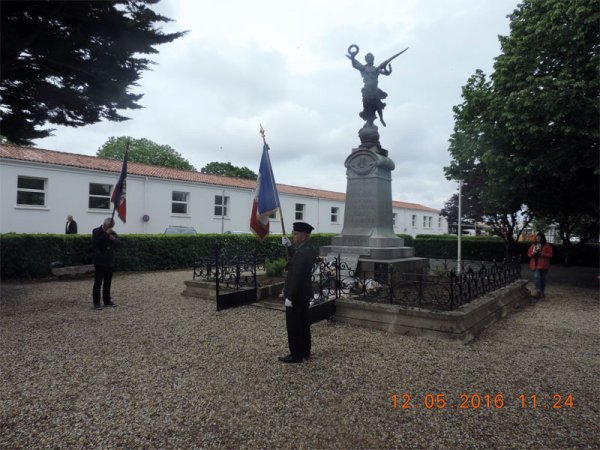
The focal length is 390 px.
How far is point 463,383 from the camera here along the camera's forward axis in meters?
4.34

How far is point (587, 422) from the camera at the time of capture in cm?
350

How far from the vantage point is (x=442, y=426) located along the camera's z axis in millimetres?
3396

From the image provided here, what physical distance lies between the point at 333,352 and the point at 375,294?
2.49 metres

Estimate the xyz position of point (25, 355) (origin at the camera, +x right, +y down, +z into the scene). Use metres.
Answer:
(-3.67, 1.75, 5.18)

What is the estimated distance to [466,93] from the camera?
14.1 meters

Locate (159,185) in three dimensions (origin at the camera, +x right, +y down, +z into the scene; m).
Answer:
(-8.27, -2.32, 22.78)

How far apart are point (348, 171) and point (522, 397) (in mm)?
7534

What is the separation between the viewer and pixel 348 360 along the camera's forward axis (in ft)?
16.5

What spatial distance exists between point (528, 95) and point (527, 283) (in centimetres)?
530

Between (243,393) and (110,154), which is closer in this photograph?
(243,393)

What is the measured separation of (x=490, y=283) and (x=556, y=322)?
4.65 ft

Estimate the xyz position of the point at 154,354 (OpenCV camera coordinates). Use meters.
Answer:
(-1.97, 1.75, 5.24)

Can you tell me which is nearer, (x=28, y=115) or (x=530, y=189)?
(x=28, y=115)

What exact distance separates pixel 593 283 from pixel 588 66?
7884mm

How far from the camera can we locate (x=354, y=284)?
8.05 meters

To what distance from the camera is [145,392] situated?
4.02 m

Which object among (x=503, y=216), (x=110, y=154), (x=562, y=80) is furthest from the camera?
(x=110, y=154)

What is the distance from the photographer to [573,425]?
3.45 m

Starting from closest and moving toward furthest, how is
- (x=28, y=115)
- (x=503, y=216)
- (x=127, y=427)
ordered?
(x=127, y=427), (x=28, y=115), (x=503, y=216)

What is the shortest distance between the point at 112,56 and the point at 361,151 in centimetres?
624

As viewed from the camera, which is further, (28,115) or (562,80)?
(562,80)

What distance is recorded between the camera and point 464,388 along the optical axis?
13.8 feet
